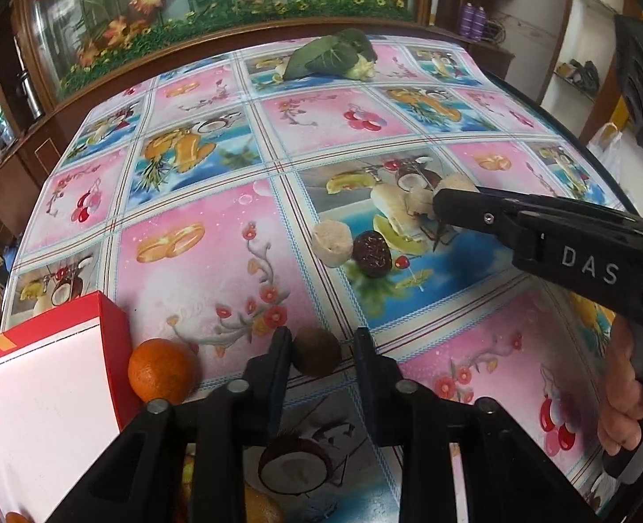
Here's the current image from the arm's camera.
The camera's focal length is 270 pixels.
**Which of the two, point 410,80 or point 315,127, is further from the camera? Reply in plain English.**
It's point 410,80.

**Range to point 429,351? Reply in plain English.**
4.9 inches or so.

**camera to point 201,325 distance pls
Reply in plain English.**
Estimated at 5.2 inches.

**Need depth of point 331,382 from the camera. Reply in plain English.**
It's 4.7 inches away.

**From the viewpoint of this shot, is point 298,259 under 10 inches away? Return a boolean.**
True

